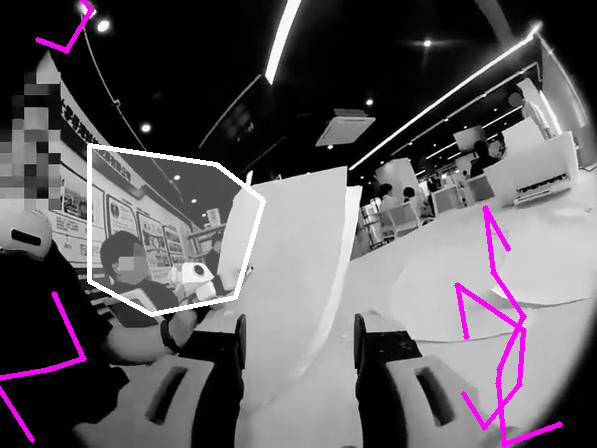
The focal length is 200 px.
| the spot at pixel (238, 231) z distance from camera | 30 cm |
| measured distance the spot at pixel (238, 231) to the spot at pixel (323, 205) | 14 cm |
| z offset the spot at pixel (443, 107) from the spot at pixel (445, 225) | 263 cm |
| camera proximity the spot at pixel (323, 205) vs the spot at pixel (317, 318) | the spot at pixel (317, 318) |
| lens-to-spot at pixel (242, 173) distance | 89 cm |
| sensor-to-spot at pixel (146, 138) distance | 207 cm |
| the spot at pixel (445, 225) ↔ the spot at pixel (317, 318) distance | 68 cm |
